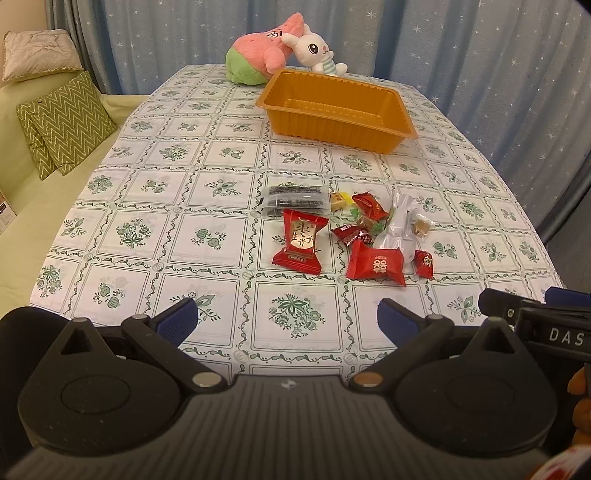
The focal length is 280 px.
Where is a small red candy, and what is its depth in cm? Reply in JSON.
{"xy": [423, 260], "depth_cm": 29.0}
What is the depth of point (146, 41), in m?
0.883
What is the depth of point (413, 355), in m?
0.069
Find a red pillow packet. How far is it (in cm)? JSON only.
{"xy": [298, 255], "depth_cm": 28.3}
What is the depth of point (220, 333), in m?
0.239
